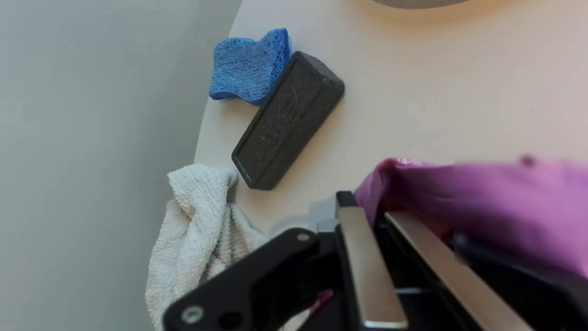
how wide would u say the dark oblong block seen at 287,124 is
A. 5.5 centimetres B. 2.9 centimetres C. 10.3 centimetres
A. 5.5 centimetres
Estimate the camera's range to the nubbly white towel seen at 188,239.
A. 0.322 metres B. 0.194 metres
A. 0.322 metres
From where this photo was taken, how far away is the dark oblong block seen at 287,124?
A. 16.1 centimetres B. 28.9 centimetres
B. 28.9 centimetres
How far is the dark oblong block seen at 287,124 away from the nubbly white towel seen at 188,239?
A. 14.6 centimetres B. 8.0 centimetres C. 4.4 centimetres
A. 14.6 centimetres
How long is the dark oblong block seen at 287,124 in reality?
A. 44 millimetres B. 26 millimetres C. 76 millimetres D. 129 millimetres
D. 129 millimetres
